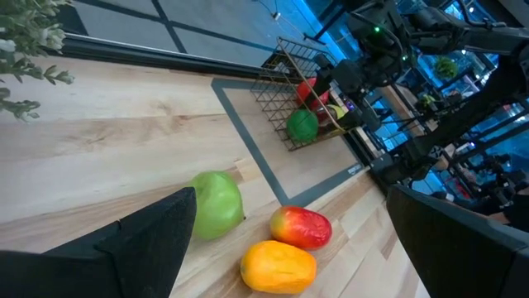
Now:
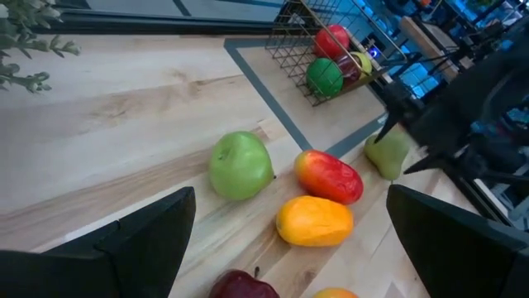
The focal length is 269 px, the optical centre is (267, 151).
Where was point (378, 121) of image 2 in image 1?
[349, 171]
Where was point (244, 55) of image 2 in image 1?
[229, 95]
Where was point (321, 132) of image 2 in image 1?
[294, 177]
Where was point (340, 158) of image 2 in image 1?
[311, 205]
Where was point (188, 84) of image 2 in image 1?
[171, 117]
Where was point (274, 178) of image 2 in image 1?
[244, 219]
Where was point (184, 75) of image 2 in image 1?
[169, 109]
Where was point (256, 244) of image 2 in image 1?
[218, 286]
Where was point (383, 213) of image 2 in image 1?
[345, 265]
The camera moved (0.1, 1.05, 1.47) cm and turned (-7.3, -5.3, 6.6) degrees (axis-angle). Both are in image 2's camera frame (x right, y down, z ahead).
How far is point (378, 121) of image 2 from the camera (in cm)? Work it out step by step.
Match in image 1: (349, 171)
Lens distortion: small
Without the rotation = (349, 171) rotated by (7.3, 5.3, -6.6) degrees = (377, 125)
Disparity in y = 125 - 121 = 4 px, too small to triangulate
Depth ≈ 65.8 cm
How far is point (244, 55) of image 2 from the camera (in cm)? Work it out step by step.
Match in image 1: (229, 95)
Lens distortion: small
Without the rotation = (229, 95) rotated by (7.3, 5.3, -6.6) degrees = (245, 62)
Disparity in y = 62 - 55 = 7 px, too small to triangulate
Depth ≈ 49.9 cm
